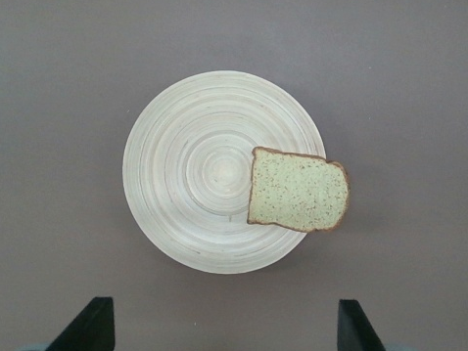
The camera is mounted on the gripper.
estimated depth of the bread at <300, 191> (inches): 21.0
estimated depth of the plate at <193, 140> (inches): 22.5
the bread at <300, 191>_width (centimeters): 14.0
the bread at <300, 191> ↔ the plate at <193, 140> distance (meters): 0.176
